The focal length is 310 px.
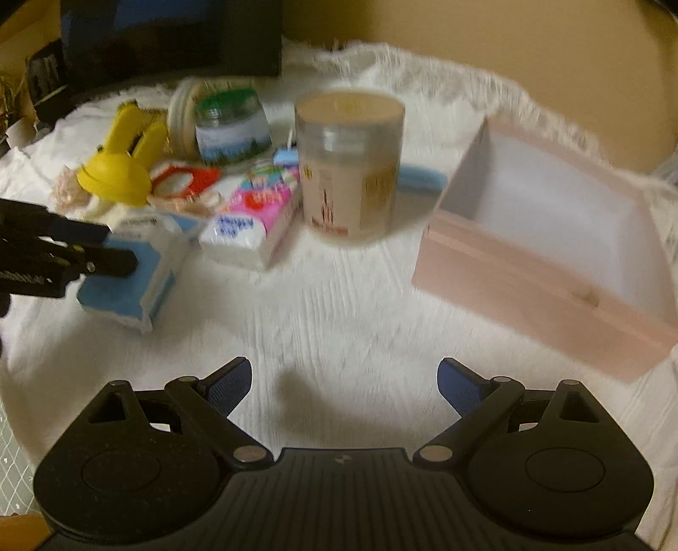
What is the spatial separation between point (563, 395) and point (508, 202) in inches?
9.96

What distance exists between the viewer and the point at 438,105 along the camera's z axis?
303 millimetres

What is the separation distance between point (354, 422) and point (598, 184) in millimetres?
320

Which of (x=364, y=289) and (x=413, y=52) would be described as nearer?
(x=364, y=289)

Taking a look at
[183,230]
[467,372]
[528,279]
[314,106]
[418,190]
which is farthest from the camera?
[418,190]

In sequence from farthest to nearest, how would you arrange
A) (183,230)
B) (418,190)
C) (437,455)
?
(418,190) → (183,230) → (437,455)

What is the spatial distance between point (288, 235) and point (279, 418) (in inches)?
5.63

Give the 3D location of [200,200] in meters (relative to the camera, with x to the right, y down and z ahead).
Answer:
(-0.134, -0.085, 0.282)

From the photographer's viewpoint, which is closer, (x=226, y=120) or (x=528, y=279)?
(x=528, y=279)

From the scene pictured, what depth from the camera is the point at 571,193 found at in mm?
257

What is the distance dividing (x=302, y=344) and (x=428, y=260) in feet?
0.301

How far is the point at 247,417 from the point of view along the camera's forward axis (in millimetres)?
161

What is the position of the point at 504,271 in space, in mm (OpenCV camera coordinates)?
(93, -9, 160)

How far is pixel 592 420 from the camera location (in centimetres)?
6.0

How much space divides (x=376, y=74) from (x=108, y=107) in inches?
20.17

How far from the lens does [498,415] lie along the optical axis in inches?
2.72

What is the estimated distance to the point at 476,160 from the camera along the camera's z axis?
263mm

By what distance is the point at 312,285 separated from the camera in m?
0.217

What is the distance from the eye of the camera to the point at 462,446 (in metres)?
0.058

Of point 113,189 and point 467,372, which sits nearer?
point 467,372

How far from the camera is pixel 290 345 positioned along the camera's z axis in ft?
0.620

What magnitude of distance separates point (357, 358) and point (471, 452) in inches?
4.97

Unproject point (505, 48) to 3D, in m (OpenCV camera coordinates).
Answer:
(0.193, -0.275, 0.247)
